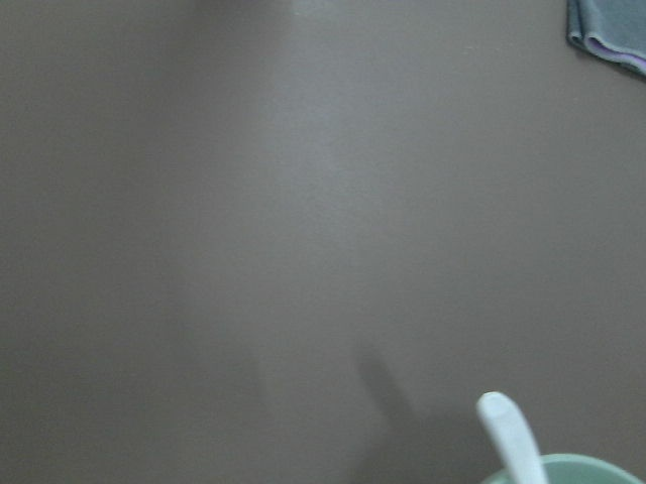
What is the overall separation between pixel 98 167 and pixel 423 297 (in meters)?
0.22

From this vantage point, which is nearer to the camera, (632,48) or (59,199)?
(59,199)

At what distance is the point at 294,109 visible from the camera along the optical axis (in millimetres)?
337

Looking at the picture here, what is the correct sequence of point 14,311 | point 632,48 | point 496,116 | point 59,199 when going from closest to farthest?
1. point 14,311
2. point 59,199
3. point 496,116
4. point 632,48

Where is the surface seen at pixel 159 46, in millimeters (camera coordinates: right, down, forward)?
(-116, -141, 333)

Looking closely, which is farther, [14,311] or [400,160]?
[400,160]

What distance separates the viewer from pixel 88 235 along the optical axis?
0.27 m

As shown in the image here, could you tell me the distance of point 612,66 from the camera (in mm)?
434

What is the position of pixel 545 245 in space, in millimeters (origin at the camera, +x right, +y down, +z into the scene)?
(160, 1, 337)

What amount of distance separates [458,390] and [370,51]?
0.863ft

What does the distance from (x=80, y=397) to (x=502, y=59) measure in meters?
0.40

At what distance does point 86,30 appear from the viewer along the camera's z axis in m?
0.32

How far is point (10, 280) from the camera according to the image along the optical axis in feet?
0.82

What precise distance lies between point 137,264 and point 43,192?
7.1cm

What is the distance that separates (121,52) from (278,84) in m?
0.11

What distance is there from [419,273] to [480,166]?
0.351ft

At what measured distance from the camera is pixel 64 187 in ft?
0.91

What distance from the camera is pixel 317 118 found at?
0.34 m

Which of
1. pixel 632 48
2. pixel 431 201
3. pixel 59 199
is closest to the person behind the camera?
pixel 59 199

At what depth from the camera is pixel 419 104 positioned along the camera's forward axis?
36.5 cm

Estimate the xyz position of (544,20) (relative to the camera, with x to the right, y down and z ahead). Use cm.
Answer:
(20.8, -21.1, 44.1)

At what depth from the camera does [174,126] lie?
1.017 feet

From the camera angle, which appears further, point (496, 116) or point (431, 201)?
point (496, 116)
